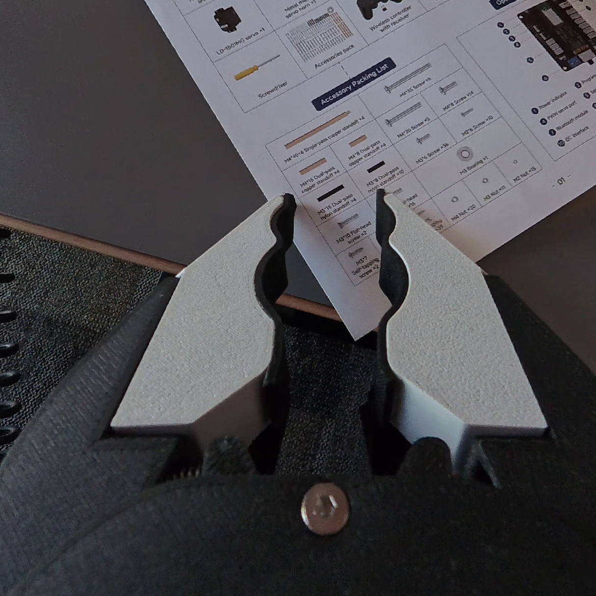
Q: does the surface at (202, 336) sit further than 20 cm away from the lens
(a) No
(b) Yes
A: (a)
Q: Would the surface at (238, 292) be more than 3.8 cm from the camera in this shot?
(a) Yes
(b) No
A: (a)
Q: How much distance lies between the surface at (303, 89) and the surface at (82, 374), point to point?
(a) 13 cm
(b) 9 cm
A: (a)
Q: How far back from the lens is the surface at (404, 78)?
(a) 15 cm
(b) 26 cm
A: (a)
